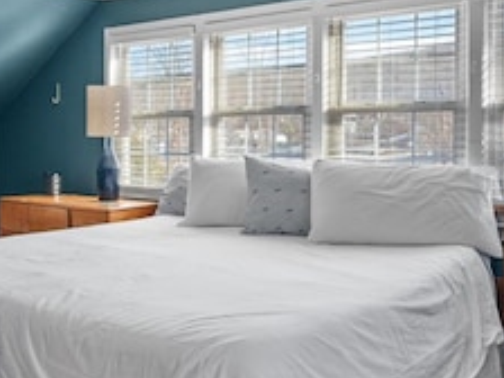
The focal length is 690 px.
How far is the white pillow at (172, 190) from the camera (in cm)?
405.5
